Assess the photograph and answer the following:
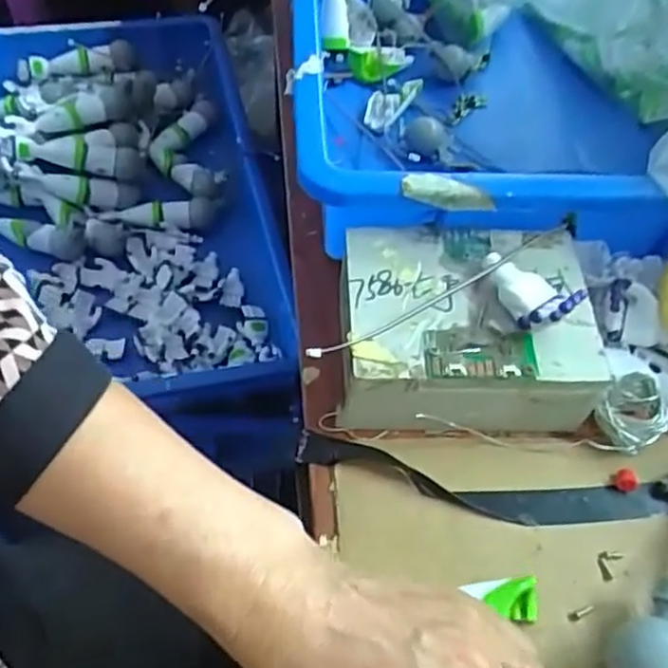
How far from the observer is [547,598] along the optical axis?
12.41 inches

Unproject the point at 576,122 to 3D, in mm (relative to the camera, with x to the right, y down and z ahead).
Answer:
(177, -154, 512)

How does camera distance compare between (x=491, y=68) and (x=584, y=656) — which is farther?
(x=491, y=68)

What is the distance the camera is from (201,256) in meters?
0.782

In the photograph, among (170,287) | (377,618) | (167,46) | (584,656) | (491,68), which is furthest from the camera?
(167,46)

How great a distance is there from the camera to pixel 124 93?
828mm

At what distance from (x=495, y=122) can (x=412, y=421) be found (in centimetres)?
25.9

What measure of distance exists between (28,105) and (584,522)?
76.0 cm

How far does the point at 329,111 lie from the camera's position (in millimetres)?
471

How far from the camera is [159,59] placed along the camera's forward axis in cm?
91.4

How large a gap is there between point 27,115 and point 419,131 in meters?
0.549

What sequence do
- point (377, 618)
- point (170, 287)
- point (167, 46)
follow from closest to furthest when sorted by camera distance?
point (377, 618) < point (170, 287) < point (167, 46)

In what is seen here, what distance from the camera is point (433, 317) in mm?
334

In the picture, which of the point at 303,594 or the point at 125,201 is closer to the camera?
the point at 303,594

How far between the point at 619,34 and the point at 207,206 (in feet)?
1.577

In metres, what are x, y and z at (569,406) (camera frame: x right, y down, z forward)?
(0.114, 0.035, 0.340)

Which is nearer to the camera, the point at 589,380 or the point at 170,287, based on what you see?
the point at 589,380

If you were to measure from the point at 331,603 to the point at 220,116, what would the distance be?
785 mm

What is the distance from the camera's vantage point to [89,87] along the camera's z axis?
2.791 ft

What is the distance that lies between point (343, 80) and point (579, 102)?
178 mm

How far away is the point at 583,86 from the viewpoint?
1.735 ft

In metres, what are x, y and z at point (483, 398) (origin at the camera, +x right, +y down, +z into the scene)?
(0.071, 0.031, 0.332)

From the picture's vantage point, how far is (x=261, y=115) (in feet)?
3.887
